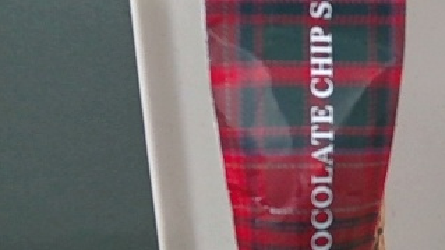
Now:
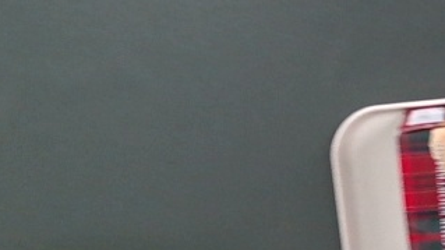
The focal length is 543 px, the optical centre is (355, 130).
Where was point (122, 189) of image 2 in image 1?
out of view
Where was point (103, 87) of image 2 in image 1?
out of view
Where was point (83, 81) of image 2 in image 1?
out of view
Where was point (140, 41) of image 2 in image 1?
out of view
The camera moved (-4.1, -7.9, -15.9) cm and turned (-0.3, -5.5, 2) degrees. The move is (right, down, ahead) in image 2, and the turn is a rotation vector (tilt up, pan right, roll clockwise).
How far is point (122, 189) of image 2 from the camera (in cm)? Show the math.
In image 1: out of view, so can't triangulate
Estimated depth ≈ 37.9 cm
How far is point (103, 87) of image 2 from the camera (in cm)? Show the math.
In image 1: out of view, so can't triangulate
Estimated depth ≈ 36.9 cm
